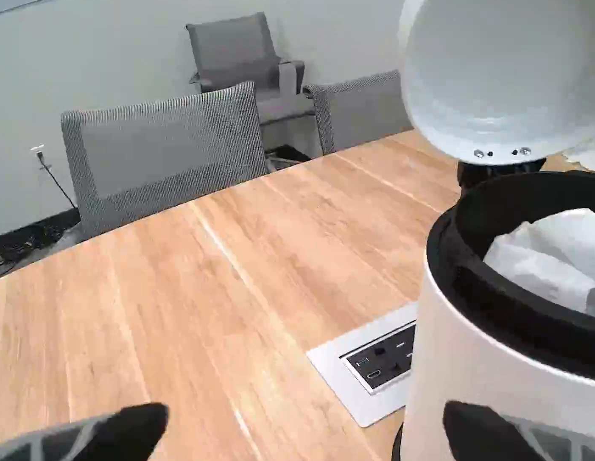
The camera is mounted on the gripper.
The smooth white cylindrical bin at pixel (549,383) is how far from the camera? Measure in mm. Around 153 millimetres
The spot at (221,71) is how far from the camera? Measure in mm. Around 2323 millimetres
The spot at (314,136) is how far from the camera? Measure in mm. Around 2579 millimetres
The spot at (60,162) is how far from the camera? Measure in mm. Around 2298 millimetres
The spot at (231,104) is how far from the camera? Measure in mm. Around 927 millimetres
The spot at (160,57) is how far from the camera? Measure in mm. Around 2328 millimetres
